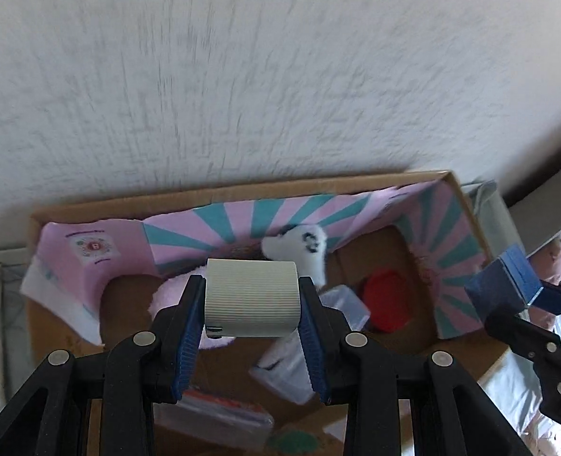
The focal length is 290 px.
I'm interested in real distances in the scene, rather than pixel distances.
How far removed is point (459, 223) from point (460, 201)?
2.1 cm

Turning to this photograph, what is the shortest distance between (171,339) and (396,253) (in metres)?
0.259

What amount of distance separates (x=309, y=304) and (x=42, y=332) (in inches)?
5.31

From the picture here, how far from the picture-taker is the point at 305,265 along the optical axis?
193 millimetres

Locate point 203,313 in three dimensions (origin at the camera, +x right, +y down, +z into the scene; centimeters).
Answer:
(-2.8, 3.2, 10.3)

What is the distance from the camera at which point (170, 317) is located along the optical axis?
0.085 m

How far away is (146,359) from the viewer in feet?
0.212

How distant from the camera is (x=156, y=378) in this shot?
0.199ft

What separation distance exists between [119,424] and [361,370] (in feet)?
0.186

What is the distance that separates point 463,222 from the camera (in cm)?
22.6

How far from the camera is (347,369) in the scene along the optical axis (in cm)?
7.0

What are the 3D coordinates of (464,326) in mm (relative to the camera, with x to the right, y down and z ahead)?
(181, 94, 233)

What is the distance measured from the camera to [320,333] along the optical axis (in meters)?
0.083

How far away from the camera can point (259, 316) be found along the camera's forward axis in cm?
10.5

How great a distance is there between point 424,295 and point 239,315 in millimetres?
242

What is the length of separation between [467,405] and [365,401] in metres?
0.029

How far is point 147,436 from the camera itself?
44mm

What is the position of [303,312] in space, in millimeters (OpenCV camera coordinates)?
(9, 30, 100)
